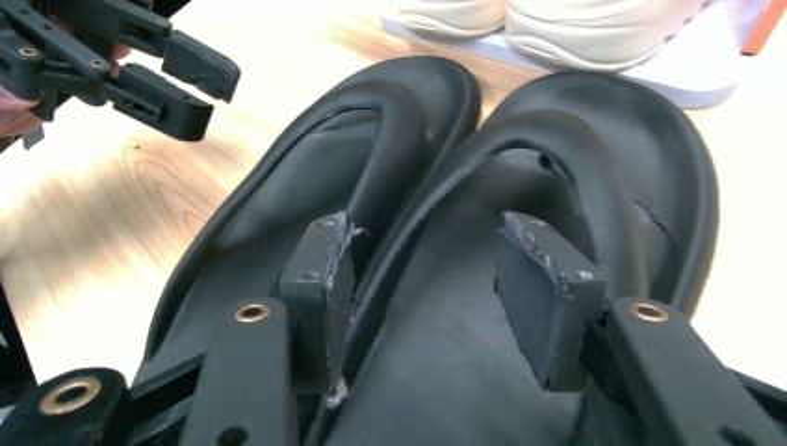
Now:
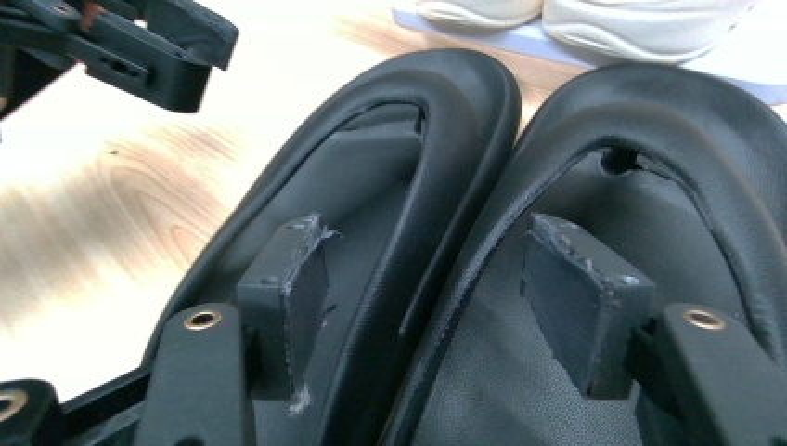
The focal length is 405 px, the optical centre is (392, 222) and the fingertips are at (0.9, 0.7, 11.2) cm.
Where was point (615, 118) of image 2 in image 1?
[526, 123]
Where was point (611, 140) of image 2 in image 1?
[517, 142]
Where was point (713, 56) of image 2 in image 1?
[654, 63]
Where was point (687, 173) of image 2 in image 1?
[572, 170]
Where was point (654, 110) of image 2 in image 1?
[565, 116]
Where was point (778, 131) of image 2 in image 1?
[684, 134]
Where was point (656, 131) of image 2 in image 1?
[555, 135]
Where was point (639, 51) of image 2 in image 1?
[580, 60]
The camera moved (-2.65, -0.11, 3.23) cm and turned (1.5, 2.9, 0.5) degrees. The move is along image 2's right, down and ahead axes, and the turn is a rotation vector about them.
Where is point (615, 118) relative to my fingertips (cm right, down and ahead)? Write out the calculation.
Match in image 1: (526, 123)
Lens distortion: small
Corrected for the turn = (526, 123) rotated by (-1.5, -2.9, -0.5) degrees = (502, 135)
Parallax in x = 502 − 615 = -113 px
Pixels from centre = 502 − 392 = 110 px
Depth = (focal length × move right − pixels from centre × move ahead) / parallax = (405 × (-2.65) − 110 × 3.23) / (-113) = (-1073.25 − 355.3) / (-113) = -1428.55 / (-113) = 12.6 cm
Right of the camera = (x − centre x) × depth / focal length = (615 − 392) × 12.6 / 405 = 6.9 cm
Down from the camera = (y − centre y) × depth / focal length = (118 − 222) × 12.6 / 405 = -3.2 cm
Offset = (right, down, depth) − fingertips = (6.9, -3.2, 12.6) − (0.9, 0.7, 11.2) = (6.0, -3.9, 1.4) cm
Is that point where the fingertips would close? no
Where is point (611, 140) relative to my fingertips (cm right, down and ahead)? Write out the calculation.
Match in image 1: (517, 142)
Lens distortion: small
Corrected for the turn = (517, 142) rotated by (-1.5, -2.9, -0.5) degrees = (494, 153)
Parallax in x = 494 − 611 = -117 px
Pixels from centre = 494 − 392 = 102 px
Depth = (focal length × move right − pixels from centre × move ahead) / parallax = (405 × (-2.65) − 102 × 3.23) / (-117) = (-1073.25 − 329.46) / (-117) = -1402.71 / (-117) = 12.0 cm
Right of the camera = (x − centre x) × depth / focal length = (611 − 392) × 12.0 / 405 = 6.5 cm
Down from the camera = (y − centre y) × depth / focal length = (140 − 222) × 12.0 / 405 = -2.4 cm
Offset = (right, down, depth) − fingertips = (6.5, -2.4, 12.0) − (0.9, 0.7, 11.2) = (5.6, -3.1, 0.8) cm
Is that point where the fingertips would close? no
